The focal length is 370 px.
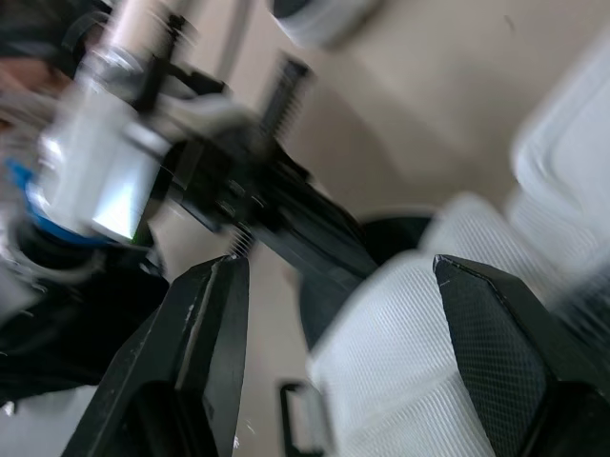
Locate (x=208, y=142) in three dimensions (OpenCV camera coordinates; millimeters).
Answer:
(-35, -33, 133)

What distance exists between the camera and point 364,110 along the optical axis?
0.23 m

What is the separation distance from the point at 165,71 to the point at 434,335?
12.1 centimetres

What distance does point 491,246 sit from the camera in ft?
0.36

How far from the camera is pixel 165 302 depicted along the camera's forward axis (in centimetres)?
6.9

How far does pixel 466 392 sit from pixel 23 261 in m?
0.27

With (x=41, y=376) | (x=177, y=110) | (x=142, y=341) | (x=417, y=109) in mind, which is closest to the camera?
(x=142, y=341)

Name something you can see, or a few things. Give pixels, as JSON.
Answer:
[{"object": "white mesh", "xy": [400, 352]}]

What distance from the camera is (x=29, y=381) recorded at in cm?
87.3

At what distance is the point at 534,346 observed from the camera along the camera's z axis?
61mm

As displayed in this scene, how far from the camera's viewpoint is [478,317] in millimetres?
77

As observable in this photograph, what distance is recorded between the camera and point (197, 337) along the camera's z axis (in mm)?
62

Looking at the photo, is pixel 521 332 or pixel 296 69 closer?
pixel 521 332

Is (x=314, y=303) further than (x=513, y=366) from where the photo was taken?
Yes

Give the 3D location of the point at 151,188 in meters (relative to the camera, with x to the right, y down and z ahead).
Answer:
(-0.051, -0.015, 0.121)

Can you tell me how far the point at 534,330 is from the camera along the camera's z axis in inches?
2.48

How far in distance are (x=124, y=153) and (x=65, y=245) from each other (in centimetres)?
16.5
